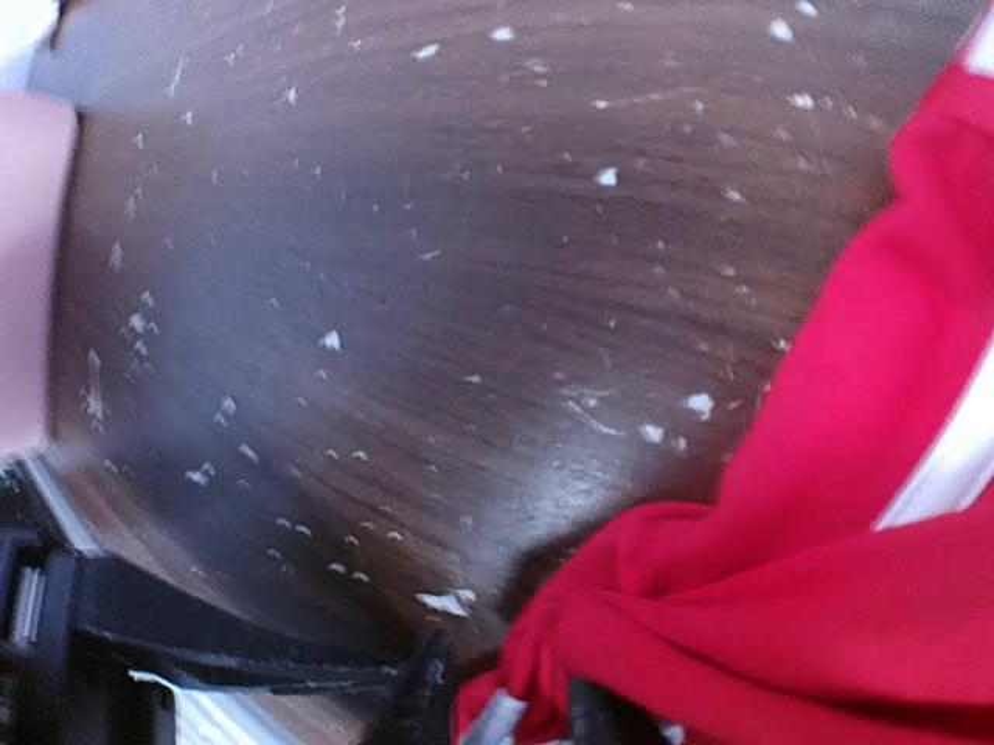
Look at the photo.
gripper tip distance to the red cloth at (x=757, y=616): 5 cm
